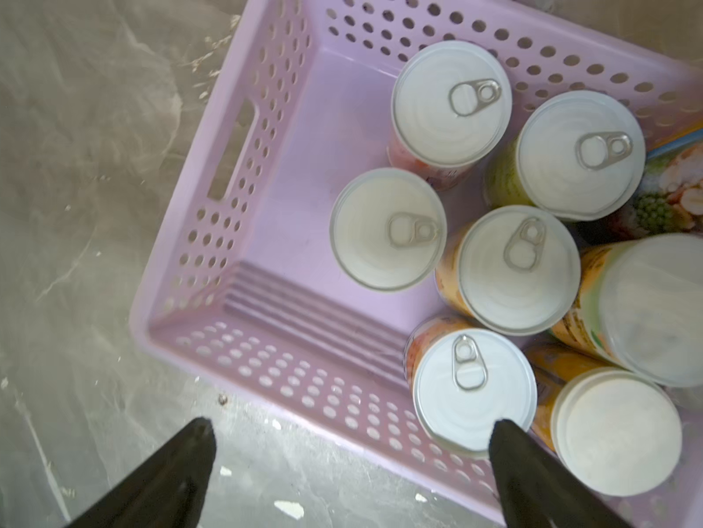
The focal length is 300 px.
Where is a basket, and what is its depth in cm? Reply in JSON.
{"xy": [251, 310], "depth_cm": 26.0}
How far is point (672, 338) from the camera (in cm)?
15.6
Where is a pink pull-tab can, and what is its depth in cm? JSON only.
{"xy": [451, 97], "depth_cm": 19.1}
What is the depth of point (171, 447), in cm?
8.1
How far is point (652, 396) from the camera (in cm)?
16.6
